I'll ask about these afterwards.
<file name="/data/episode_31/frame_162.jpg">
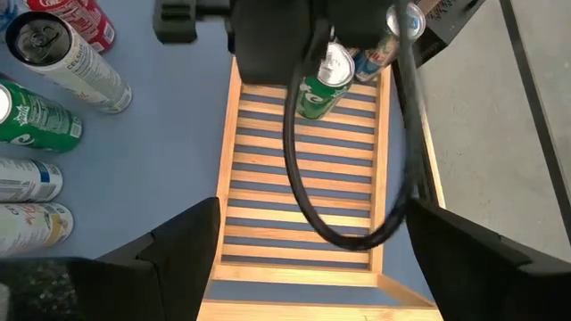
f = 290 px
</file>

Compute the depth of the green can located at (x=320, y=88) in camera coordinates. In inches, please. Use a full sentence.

The camera depth at the green can located at (x=320, y=88) is 14.0 in.

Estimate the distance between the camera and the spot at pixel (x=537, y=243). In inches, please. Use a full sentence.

Judging by eye, the spot at pixel (x=537, y=243) is 59.9 in from the camera.

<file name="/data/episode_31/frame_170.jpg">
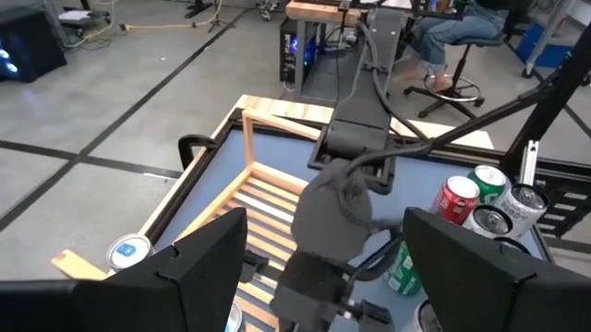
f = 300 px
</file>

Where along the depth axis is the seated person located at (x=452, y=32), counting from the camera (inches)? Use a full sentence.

The seated person located at (x=452, y=32) appears at a camera distance of 88.9 in.

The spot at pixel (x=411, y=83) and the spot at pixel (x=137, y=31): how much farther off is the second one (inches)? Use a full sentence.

Behind the spot at pixel (x=411, y=83), at a greater camera distance, sits the spot at pixel (x=137, y=31), by 35.2 in.

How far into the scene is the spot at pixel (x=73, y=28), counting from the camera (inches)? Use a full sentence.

Looking through the camera, the spot at pixel (x=73, y=28) is about 140.3 in away.

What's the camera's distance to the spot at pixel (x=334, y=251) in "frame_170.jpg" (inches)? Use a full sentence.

The camera sees the spot at pixel (x=334, y=251) in "frame_170.jpg" at a depth of 9.3 in.

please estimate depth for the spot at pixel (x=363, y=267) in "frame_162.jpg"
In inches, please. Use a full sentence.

The estimated depth of the spot at pixel (x=363, y=267) in "frame_162.jpg" from the camera is 17.5 in.

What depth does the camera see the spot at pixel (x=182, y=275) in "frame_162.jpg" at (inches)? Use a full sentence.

The distance between the lens and the spot at pixel (x=182, y=275) in "frame_162.jpg" is 3.0 in.

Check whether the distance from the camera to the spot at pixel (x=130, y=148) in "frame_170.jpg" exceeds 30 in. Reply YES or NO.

YES

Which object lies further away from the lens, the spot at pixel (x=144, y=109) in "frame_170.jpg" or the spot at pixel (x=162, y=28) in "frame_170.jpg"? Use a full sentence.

Of the spot at pixel (x=144, y=109) in "frame_170.jpg" and the spot at pixel (x=162, y=28) in "frame_170.jpg", the one sitting further away is the spot at pixel (x=162, y=28) in "frame_170.jpg".

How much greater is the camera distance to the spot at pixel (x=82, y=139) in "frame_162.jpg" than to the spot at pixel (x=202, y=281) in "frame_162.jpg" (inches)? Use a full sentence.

The extra depth of the spot at pixel (x=82, y=139) in "frame_162.jpg" over the spot at pixel (x=202, y=281) in "frame_162.jpg" is 12.4 in.

